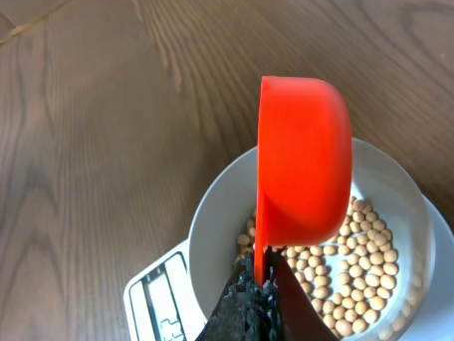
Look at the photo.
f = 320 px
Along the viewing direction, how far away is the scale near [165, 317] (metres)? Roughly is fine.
The scale near [165, 317] sits 0.23 metres from the camera.
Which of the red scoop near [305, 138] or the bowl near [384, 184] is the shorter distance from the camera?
Between the red scoop near [305, 138] and the bowl near [384, 184], the lens is nearest to the red scoop.
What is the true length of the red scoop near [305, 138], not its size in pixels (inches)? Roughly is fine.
The object referred to as the red scoop near [305, 138] is roughly 2 inches long.
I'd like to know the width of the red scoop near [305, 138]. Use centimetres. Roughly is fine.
The width of the red scoop near [305, 138] is 3 centimetres.
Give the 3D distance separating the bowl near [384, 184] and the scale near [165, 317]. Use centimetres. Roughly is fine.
The bowl near [384, 184] and the scale near [165, 317] are 17 centimetres apart.
